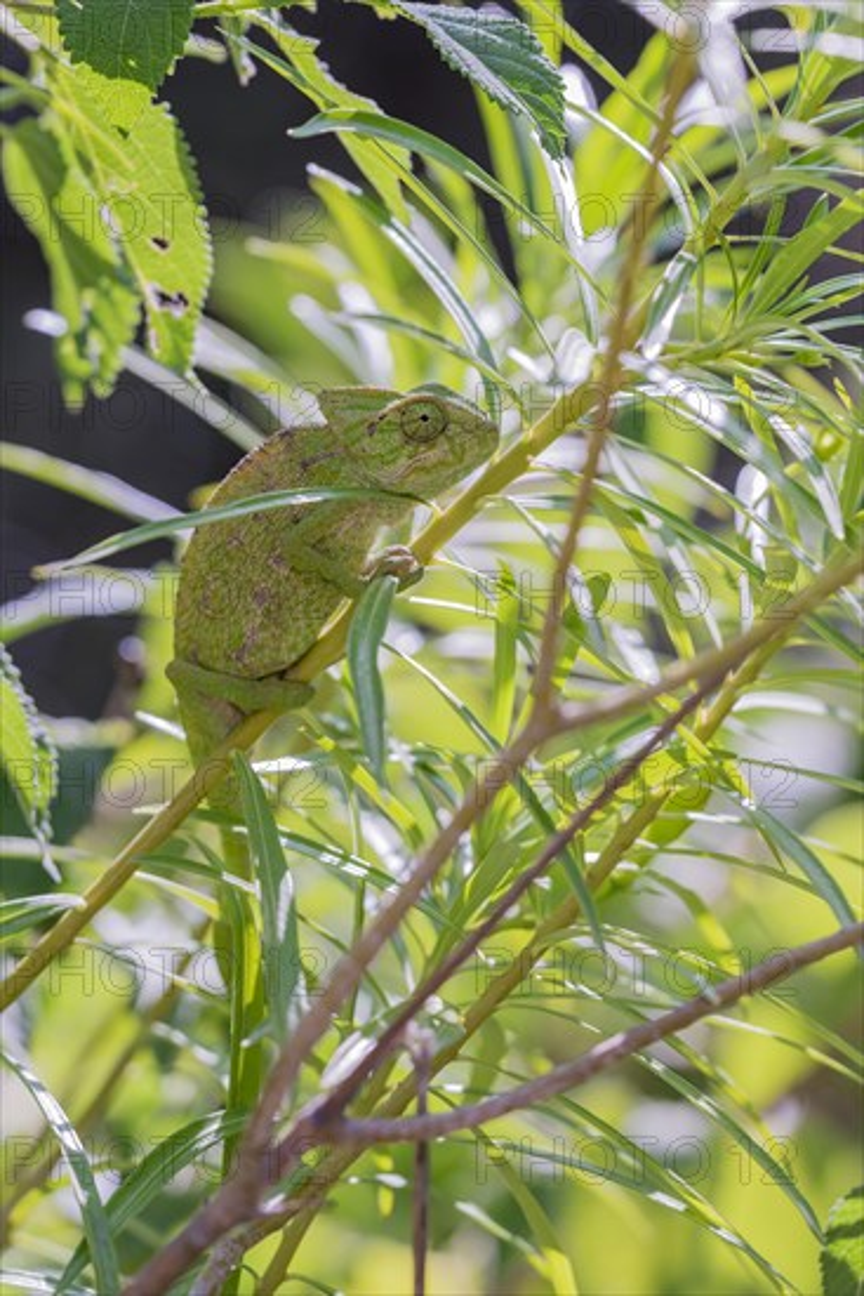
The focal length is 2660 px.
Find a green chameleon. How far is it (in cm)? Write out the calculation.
Pixel: (304, 547)
Edges: (182, 717), (432, 387)
Apparent span = √((432 - 182)² + (717 - 387)²) = 414 px
True span ≈ 10.7 cm
Distance from the camera = focal length × true span / apparent span = 2660 × 10.7 / 414 = 68.7 cm
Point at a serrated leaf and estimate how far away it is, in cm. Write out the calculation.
Pixel: (142, 206)
Edges: (85, 69), (189, 366)
Apparent span = √((189 - 85)² + (366 - 69)²) = 315 px
True span ≈ 7.8 cm
Distance from the camera = focal length × true span / apparent span = 2660 × 7.8 / 315 = 65.9 cm
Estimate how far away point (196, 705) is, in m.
0.673
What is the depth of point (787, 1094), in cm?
87.1
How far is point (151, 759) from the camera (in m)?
0.821
